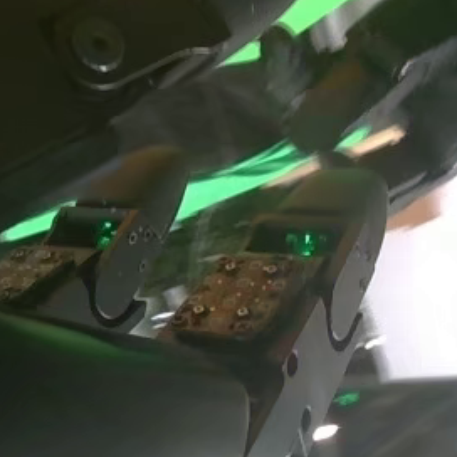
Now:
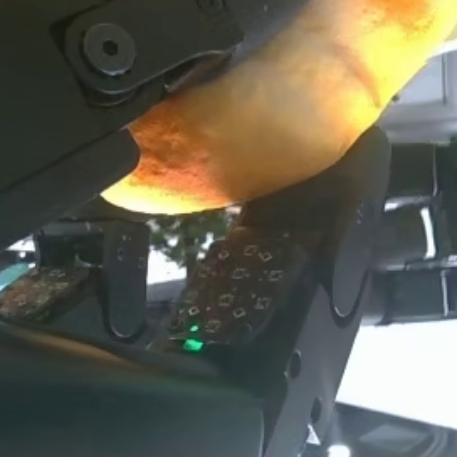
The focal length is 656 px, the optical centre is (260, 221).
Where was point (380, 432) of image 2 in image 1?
out of view
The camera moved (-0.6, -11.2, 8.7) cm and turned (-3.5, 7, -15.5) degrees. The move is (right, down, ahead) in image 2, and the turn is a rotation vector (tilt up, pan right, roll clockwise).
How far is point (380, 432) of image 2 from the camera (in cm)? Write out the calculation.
Same point in image 1: out of view, so can't triangulate
Depth by eye ≈ 443.3 cm
